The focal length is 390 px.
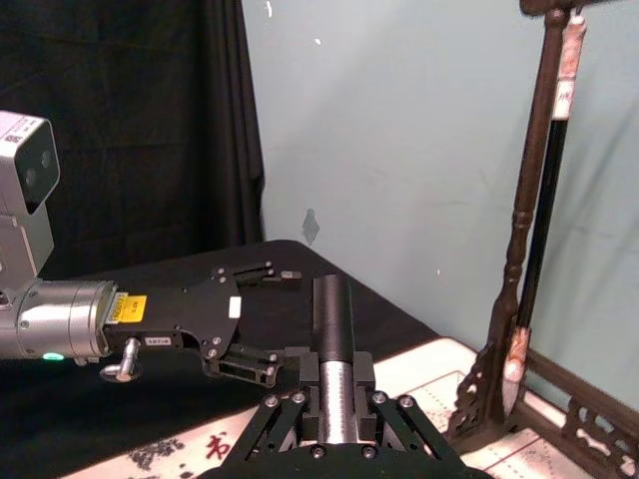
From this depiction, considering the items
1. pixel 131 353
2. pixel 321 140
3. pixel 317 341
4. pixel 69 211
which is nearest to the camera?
pixel 317 341

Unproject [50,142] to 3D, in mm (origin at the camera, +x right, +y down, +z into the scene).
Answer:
(-149, -55, 218)

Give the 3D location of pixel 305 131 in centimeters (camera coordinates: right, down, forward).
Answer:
(-2.2, -20.2, 73.0)

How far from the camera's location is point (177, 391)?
0.405 metres

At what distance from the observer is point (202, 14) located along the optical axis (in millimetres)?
829

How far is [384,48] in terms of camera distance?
508mm

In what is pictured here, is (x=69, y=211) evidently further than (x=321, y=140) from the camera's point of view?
Yes

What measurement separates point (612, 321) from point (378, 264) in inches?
12.50

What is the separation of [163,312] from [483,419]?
271 millimetres

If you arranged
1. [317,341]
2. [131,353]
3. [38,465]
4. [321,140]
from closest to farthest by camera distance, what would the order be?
[317,341]
[131,353]
[38,465]
[321,140]

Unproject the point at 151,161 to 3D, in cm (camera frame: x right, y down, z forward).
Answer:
(-35.2, -16.7, 83.2)

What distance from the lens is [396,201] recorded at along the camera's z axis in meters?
0.543

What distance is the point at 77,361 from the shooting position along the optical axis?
0.317m

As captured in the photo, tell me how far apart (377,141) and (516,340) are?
14.07 inches

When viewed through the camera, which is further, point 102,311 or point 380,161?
point 380,161

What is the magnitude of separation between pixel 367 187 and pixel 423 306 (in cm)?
19.4

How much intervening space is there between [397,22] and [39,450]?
1.914ft

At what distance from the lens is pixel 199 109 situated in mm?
872

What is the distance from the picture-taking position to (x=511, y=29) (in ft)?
1.185

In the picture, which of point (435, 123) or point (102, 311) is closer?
point (102, 311)

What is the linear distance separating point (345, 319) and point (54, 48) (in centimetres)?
79.4

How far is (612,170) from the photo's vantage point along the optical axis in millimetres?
306

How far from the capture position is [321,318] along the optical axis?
0.555ft
